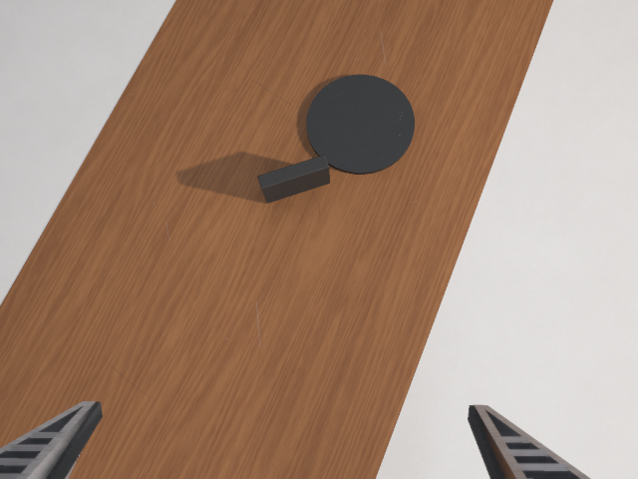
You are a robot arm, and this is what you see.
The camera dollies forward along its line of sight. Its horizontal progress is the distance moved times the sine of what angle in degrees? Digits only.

16

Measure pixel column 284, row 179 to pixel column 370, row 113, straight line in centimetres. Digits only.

10

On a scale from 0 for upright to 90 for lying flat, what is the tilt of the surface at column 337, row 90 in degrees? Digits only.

90

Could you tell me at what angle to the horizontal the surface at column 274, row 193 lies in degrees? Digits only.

90

